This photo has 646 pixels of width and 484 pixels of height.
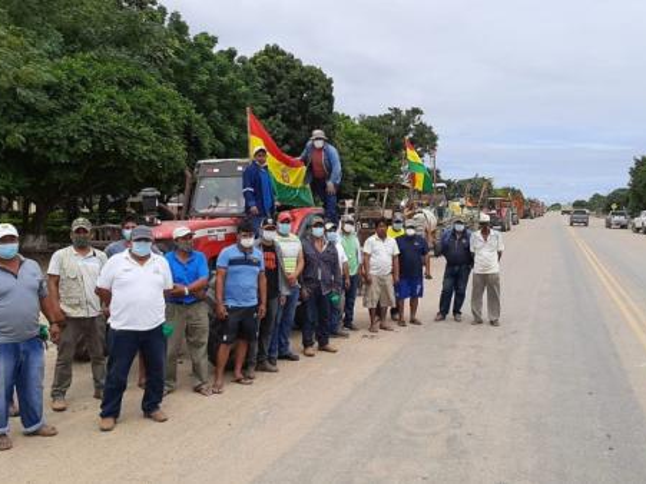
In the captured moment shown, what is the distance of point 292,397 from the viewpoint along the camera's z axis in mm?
6786

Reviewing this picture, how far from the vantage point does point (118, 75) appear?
62.2 ft

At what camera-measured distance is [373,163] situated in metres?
50.1

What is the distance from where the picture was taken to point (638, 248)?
97.3 feet

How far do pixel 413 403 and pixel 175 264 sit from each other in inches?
104

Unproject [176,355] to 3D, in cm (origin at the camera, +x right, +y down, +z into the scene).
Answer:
(-147, 115, 709)

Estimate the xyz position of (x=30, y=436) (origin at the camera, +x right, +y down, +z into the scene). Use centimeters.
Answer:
(-238, 159, 581)

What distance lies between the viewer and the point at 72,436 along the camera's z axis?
18.9 ft

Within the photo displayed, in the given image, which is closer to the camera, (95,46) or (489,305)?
(489,305)

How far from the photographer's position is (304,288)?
8785 millimetres

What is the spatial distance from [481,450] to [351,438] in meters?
1.03

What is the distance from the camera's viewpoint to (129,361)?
5946 millimetres

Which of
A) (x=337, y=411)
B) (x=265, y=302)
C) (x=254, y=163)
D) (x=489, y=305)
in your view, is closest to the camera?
(x=337, y=411)

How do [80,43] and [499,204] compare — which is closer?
[80,43]

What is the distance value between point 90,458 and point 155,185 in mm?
19004

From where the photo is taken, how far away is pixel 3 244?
5.46 metres

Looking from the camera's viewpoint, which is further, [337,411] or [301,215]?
[301,215]

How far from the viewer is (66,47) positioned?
2095 centimetres

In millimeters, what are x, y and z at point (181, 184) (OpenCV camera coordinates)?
(-4961, -2035, 24605)

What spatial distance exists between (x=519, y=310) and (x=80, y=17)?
16.3m

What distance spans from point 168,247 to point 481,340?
4.48 metres

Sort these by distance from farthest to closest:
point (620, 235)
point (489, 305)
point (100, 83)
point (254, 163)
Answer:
point (620, 235) > point (100, 83) > point (489, 305) > point (254, 163)

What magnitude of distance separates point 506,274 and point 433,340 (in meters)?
9.16
